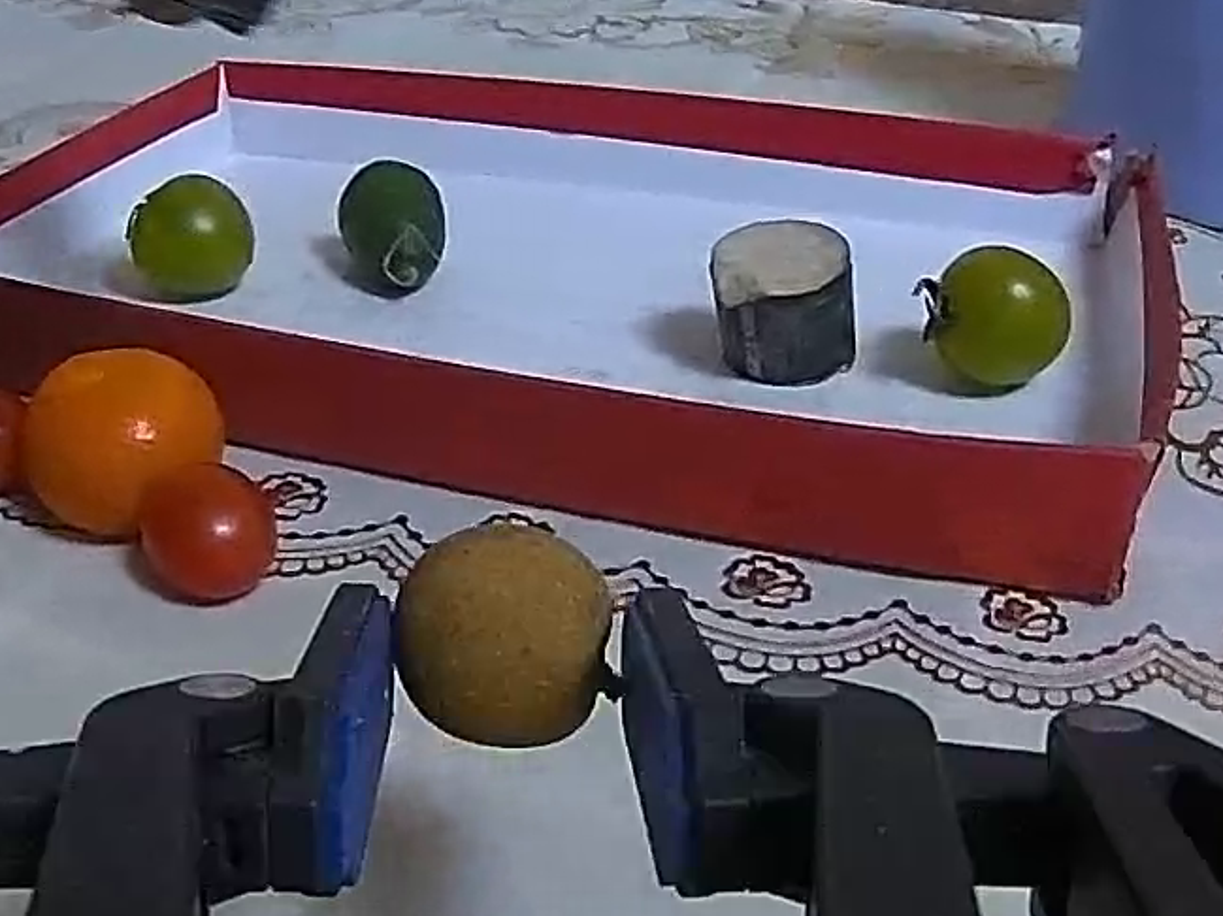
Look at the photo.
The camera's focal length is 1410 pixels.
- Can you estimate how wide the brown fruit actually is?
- 2.0 centimetres
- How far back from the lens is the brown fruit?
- 12.6 centimetres
